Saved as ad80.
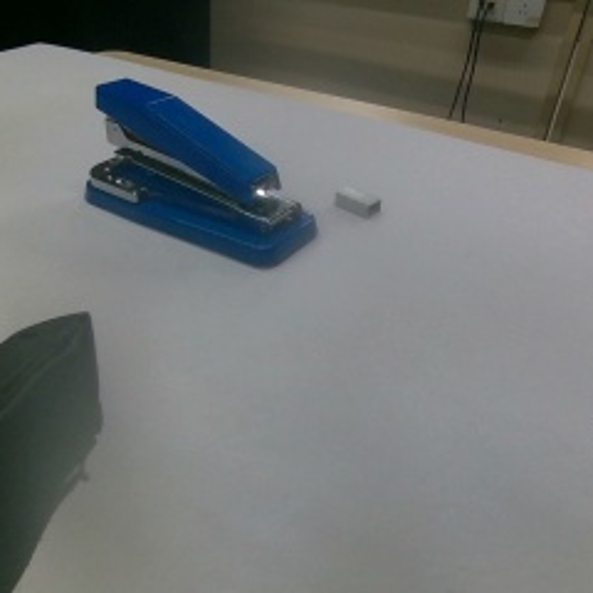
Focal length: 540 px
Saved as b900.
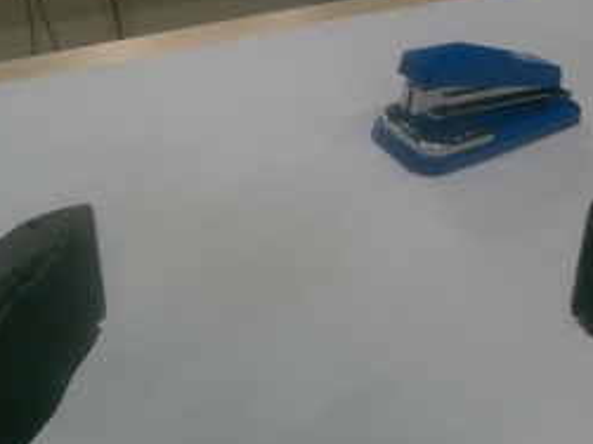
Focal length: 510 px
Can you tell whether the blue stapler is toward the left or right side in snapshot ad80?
left
